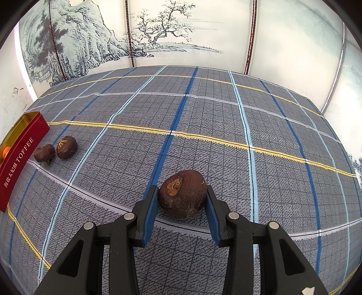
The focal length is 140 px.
(1) the dark brown fruit seen at (182, 194) how wide
Write numbers in words.
Solution: Four centimetres
(2) Distance of the dark brown fruit seen at (182, 194) from the lens? Write numbers in words.
Solution: Ten centimetres
